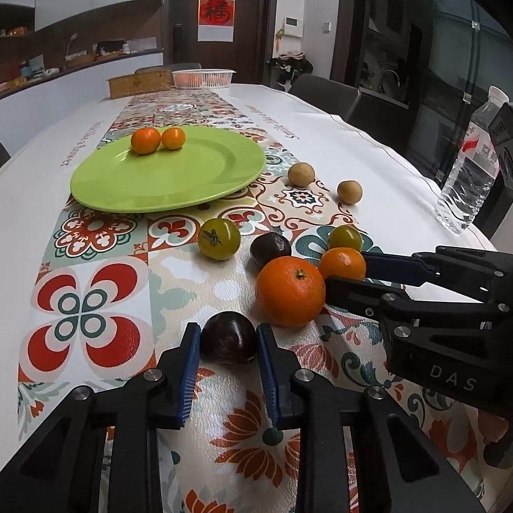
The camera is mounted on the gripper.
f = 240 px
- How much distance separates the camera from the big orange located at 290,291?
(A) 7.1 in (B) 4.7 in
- B
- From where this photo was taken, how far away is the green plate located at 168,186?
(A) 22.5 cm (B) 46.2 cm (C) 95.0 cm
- A
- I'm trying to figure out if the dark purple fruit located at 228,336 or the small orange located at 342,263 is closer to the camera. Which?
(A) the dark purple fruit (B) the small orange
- A
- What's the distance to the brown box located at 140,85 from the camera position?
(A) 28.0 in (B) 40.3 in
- A
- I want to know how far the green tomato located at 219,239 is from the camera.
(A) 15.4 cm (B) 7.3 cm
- A
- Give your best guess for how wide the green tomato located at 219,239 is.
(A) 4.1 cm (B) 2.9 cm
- B
